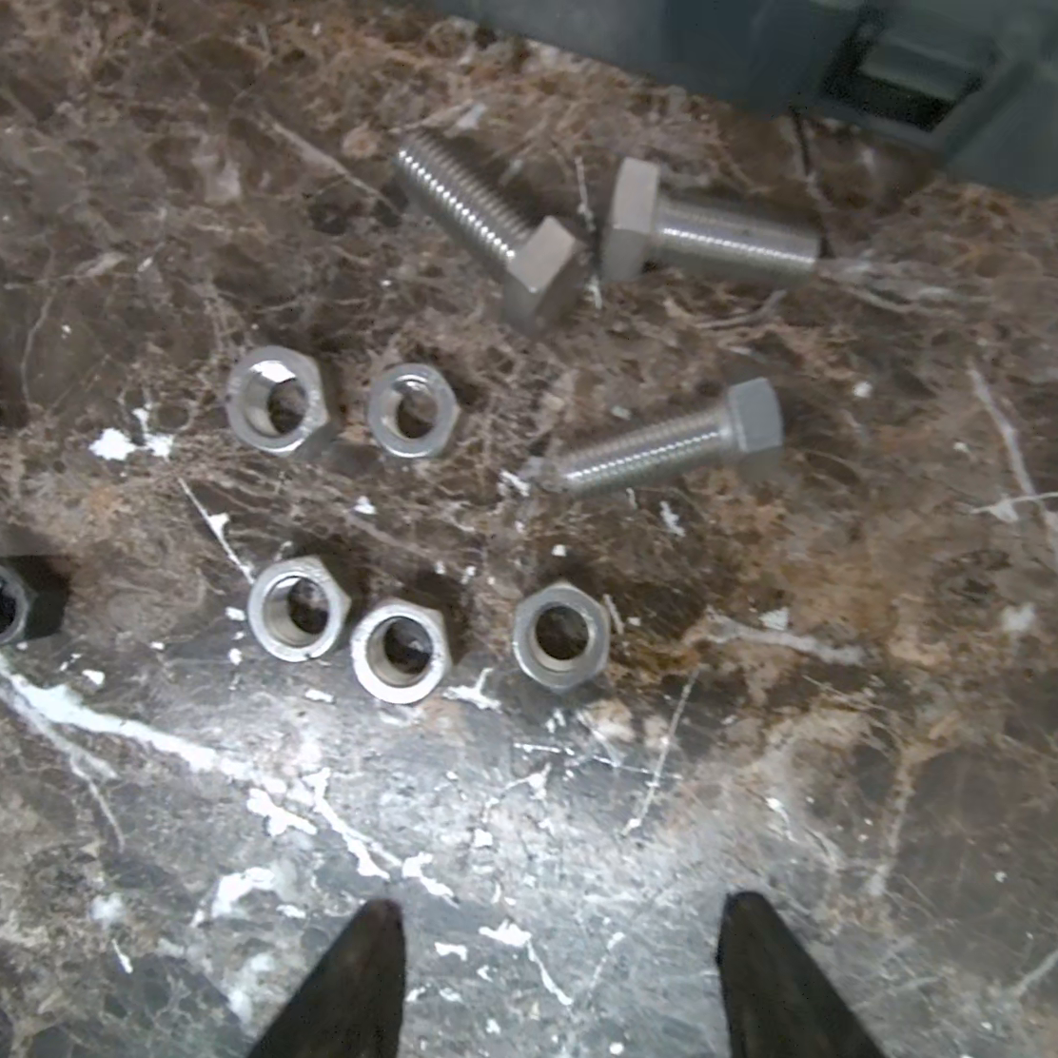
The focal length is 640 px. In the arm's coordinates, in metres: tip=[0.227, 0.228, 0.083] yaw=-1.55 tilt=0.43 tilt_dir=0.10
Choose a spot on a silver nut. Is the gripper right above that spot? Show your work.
Silver nut: at (561, 656)
Where the gripper would land: (575, 763)
Gap right in the image ≈ -0.004 m
Gap up in the image ≈ 0.027 m
Image right, in the arm's axes = (cos(yaw), sin(yaw)) = (cos(-1.55), sin(-1.55)) = (0.021, -1.000)
Image up, in the arm's axes = (-sin(yaw), cos(yaw)) = (1.000, 0.021)
Move = gap right × image right + gap up × image up = -0.004 × (0.021, -1.000) + 0.027 × (1.000, 0.021) = (0.027, 0.005) m
New position = tip + move = (0.227, 0.228) + (0.027, 0.005) = (0.254, 0.233) m
Length of the move = √(0.027² + 0.005²) = 0.027 m
Lined up (within 0.02 m)? 0.027 ≥ 0.02, so no
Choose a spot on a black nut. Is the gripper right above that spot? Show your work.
Black nut: at (9, 592)
Where the gripper would land: (575, 763)
Gap right in the image ≈ -0.150 m
Gap up in the image ≈ 0.042 m
Image right, in the arm's axes = (cos(yaw), sin(yaw)) = (cos(-1.55), sin(-1.55)) = (0.021, -1.000)
Image up, in the arm's axes = (-sin(yaw), cos(yaw)) = (1.000, 0.021)
Move = gap right × image right + gap up × image up = -0.150 × (0.021, -1.000) + 0.042 × (1.000, 0.021) = (0.039, 0.151) m
New position = tip + move = (0.227, 0.228) + (0.039, 0.151) = (0.266, 0.379) m
Length of the move = √(0.039² + 0.151²) = 0.156 m
Lined up (within 0.02 m)? 0.156 ≥ 0.02, so no
